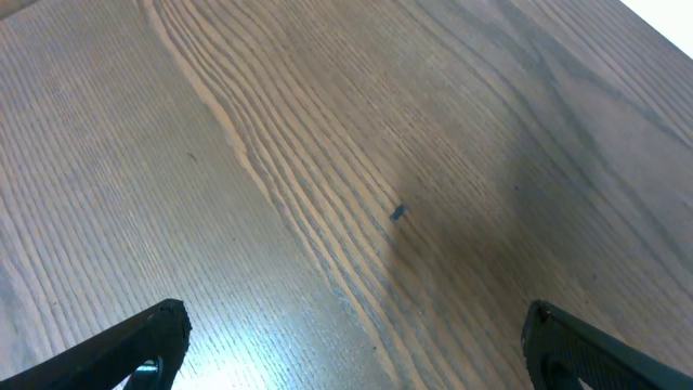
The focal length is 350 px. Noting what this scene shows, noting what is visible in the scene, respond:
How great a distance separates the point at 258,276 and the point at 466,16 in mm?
291

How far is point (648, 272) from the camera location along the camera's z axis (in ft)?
0.824

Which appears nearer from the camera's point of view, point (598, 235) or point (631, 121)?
point (598, 235)

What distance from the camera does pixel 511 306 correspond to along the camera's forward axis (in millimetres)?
248

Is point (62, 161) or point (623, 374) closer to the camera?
point (623, 374)

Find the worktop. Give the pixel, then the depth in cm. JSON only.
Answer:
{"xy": [324, 163], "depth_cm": 28.2}

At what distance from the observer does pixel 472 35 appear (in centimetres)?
31.5

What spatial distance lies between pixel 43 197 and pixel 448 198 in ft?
1.050

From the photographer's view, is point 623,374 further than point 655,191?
No

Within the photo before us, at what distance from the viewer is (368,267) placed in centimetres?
25.7

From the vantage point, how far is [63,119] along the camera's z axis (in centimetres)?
29.7

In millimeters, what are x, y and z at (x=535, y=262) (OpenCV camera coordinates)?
(137, 49, 256)

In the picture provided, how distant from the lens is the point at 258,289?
0.254 metres

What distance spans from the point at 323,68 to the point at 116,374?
0.919 ft

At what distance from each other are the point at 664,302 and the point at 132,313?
377 millimetres

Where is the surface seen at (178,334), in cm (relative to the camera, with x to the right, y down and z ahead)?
(-4.6, 3.7, 9.4)

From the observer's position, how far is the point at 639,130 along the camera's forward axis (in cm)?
28.3

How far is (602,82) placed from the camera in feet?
0.976
